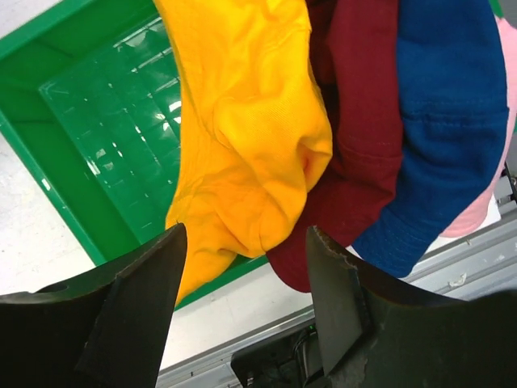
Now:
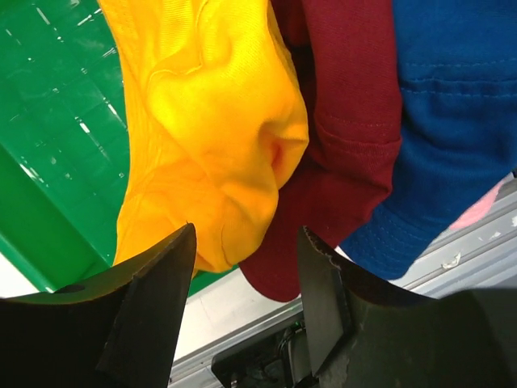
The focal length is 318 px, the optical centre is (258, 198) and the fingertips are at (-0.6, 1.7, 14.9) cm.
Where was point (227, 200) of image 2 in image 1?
[265, 199]
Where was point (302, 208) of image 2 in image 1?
[324, 209]
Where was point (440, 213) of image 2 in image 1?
[435, 217]
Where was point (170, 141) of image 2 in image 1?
[220, 152]
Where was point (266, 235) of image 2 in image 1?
[295, 227]
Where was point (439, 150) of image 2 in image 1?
[432, 166]
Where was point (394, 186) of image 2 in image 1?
[397, 192]
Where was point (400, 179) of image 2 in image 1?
[402, 188]
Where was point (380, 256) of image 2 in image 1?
[387, 256]
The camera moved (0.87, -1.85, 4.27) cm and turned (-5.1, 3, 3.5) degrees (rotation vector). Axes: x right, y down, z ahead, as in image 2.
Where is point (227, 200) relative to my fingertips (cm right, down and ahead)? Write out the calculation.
Same point in image 1: (265, 199)
Lens distortion: small
With the camera's turn undone = (265, 199) rotated by (5.1, -3, -3.5) degrees = (248, 171)
Disparity in y = 171 - 200 = -29 px
Pixels from centre = 171 - 198 = -27 px
Depth = (focal length * move down - pixels from centre * move ahead) / disparity = (318 * (-1.85) - (-27) * 4.27) / (-29) = (-588.3 - (-115.29)) / (-29) = -473.01 / (-29) = 16.3 cm
Right of the camera = (x - centre x) * depth / focal length = (227 - 258) * 16.3 / 318 = -1.6 cm
Down from the camera = (y - centre y) * depth / focal length = (200 - 198) * 16.3 / 318 = 0.1 cm
Offset = (right, down, depth) - fingertips = (-1.6, 0.1, 16.3) - (-0.6, 1.7, 14.9) = (-1.0, -1.6, 1.4) cm
Is that point where the fingertips would close? no
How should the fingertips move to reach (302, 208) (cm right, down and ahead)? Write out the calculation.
Same point in image 1: (324, 209)
Lens distortion: small
With the camera's turn undone = (324, 209) rotated by (5.1, -3, -3.5) degrees = (307, 177)
Disparity in y = 177 - 208 = -31 px
Pixels from centre = 177 - 198 = -21 px
Depth = (focal length * move down - pixels from centre * move ahead) / disparity = (318 * (-1.85) - (-21) * 4.27) / (-31) = (-588.3 - (-89.67)) / (-31) = -498.63 / (-31) = 16.1 cm
Right of the camera = (x - centre x) * depth / focal length = (302 - 258) * 16.1 / 318 = 2.2 cm
Down from the camera = (y - centre y) * depth / focal length = (208 - 198) * 16.1 / 318 = 0.5 cm
Offset = (right, down, depth) - fingertips = (2.2, 0.5, 16.1) - (-0.6, 1.7, 14.9) = (2.8, -1.2, 1.2) cm
Is that point where the fingertips would close? no
